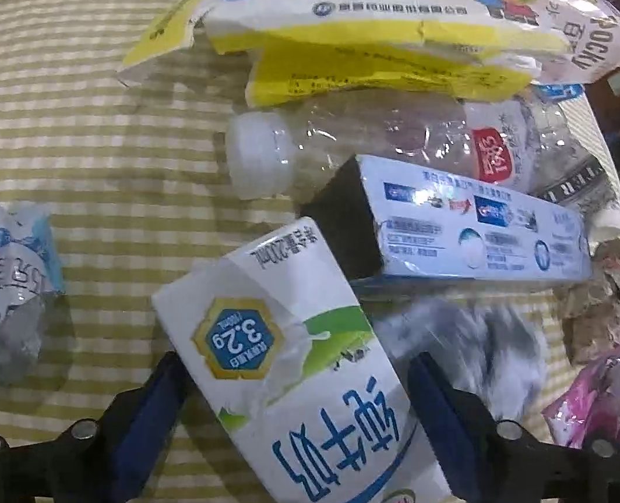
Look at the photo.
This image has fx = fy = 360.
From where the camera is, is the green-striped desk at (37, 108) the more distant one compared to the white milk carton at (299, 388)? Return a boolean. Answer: True
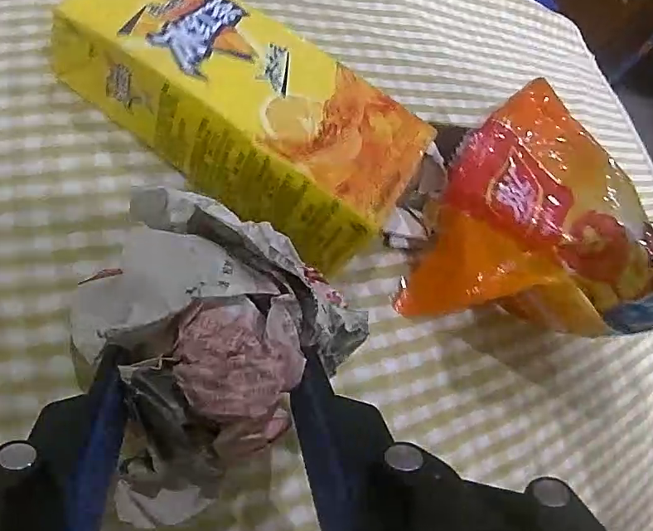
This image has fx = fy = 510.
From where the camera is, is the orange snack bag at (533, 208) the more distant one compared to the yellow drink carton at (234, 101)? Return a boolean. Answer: True
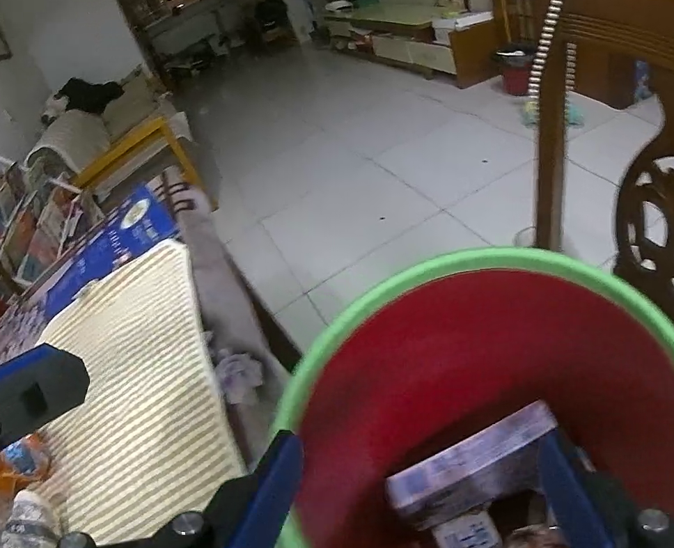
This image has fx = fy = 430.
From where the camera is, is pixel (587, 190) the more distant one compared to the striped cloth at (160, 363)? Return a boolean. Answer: True
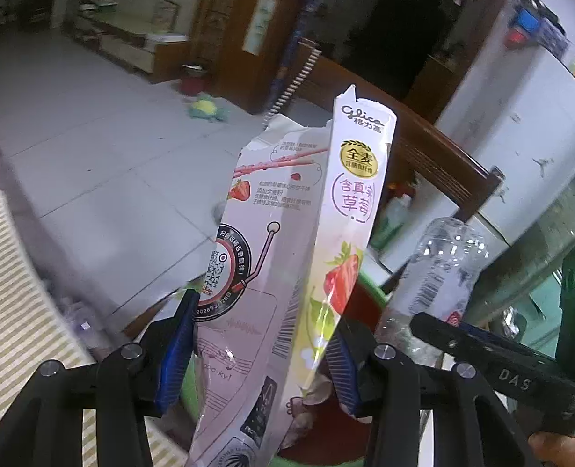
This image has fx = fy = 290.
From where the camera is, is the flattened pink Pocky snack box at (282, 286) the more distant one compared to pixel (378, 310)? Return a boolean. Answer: False
